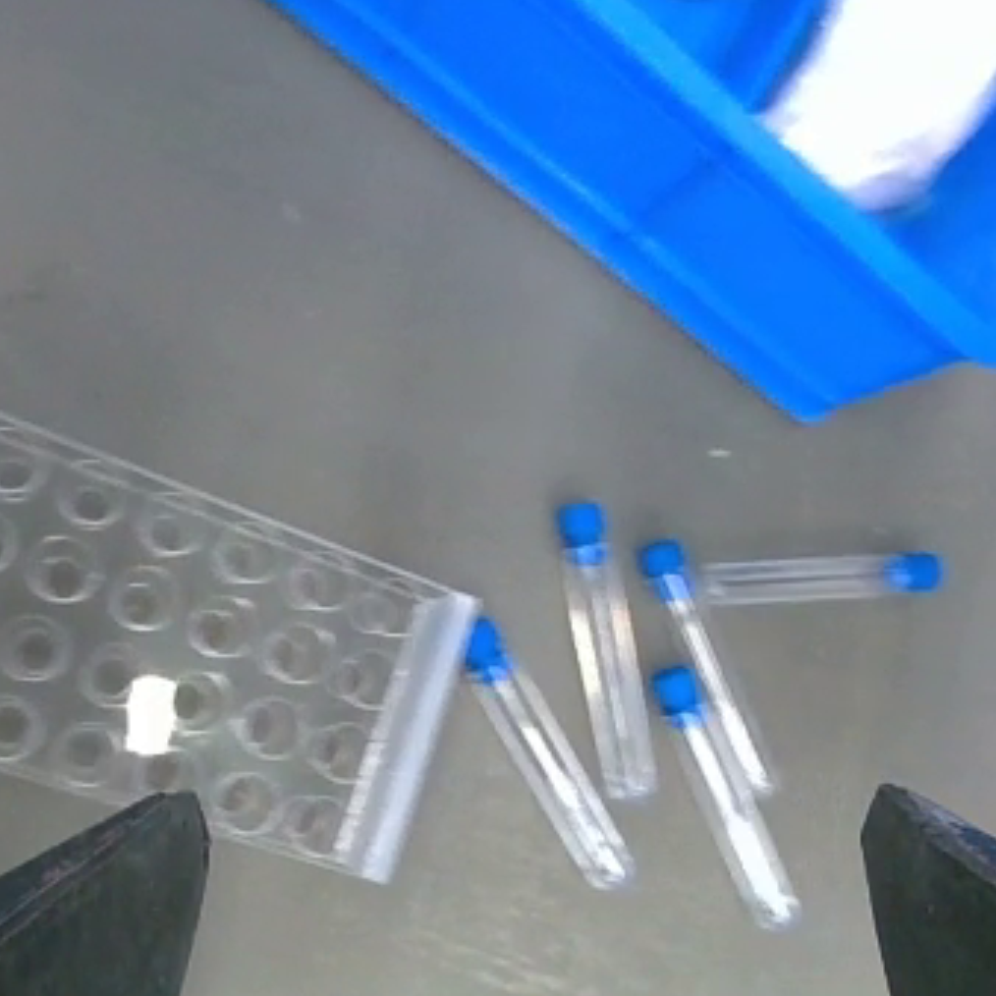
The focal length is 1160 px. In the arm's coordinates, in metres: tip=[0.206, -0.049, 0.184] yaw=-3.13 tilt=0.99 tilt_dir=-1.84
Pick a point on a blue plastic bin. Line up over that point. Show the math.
Blue plastic bin: pixel (602, 92)
Going straight down, the gripper lands at: (293, 783)
Error right in the picture ≈ 0.063 m
Error up in the picture ≈ 0.168 m
Picture right, in the arm's axes = (cos(yaw), sin(yaw)) = (cos(-3.13), sin(-3.13)) = (-1.000, -0.012)
Picture up, in the arm's axes = (-sin(yaw), cos(yaw)) = (0.012, -1.000)
Move = error right × picture right + error up × picture up = 0.063 × (-1.000, -0.012) + 0.168 × (0.012, -1.000) = (-0.061, -0.169) m
New position = tip + move = (0.206, -0.049) + (-0.061, -0.169) = (0.145, -0.218) m
Distance to move = √((-0.061)² + (-0.169)²) = 0.180 m
Lined up before moving (within 0.02 m)? 0.180 ≥ 0.02, so no
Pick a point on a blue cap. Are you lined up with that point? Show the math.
Blue cap: pixel (914, 573)
Going straight down, the gripper lands at: (293, 783)
Error right in the picture ≈ 0.197 m
Error up in the picture ≈ 0.064 m
Picture right, in the arm's axes = (cos(yaw), sin(yaw)) = (cos(-3.13), sin(-3.13)) = (-1.000, -0.012)
Picture up, in the arm's axes = (-sin(yaw), cos(yaw)) = (0.012, -1.000)
Move = error right × picture right + error up × picture up = 0.197 × (-1.000, -0.012) + 0.064 × (0.012, -1.000) = (-0.196, -0.066) m
New position = tip + move = (0.206, -0.049) + (-0.196, -0.066) = (0.010, -0.115) m
Distance to move = √((-0.196)² + (-0.066)²) = 0.207 m
Lined up (within 0.02 m)? 0.207 ≥ 0.02, so no
